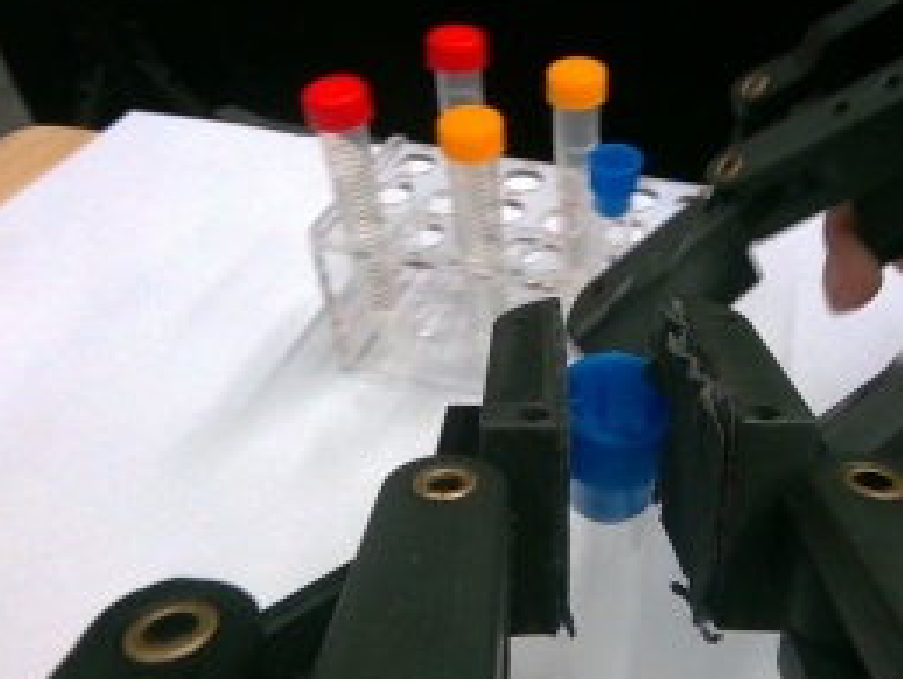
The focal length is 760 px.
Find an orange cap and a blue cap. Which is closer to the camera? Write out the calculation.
Orange cap: pixel (474, 124), depth ~ 24.8 cm
Blue cap: pixel (617, 407), depth ~ 9.5 cm
Comparison: 9.5 < 24.8
Closer: blue cap
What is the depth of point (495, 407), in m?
0.081
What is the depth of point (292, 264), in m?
0.390
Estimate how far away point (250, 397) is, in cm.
32.3
